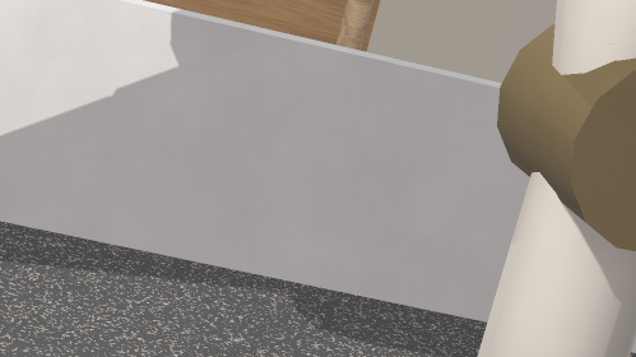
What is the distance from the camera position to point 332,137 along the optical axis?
115.7 cm

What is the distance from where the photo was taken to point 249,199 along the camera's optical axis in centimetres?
116.0

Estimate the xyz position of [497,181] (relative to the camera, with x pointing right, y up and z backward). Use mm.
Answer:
(114, -2, -1180)

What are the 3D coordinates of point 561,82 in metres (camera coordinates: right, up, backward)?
(0.108, 0.043, -0.827)

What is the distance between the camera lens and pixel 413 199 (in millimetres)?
1175

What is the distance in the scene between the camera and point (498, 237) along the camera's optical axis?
1.190 meters

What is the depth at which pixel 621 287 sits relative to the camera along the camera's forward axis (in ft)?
2.746

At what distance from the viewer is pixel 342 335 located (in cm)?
102.4

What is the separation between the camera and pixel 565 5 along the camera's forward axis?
824 mm

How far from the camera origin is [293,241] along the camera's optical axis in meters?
1.172

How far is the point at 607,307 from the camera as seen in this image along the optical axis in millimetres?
838
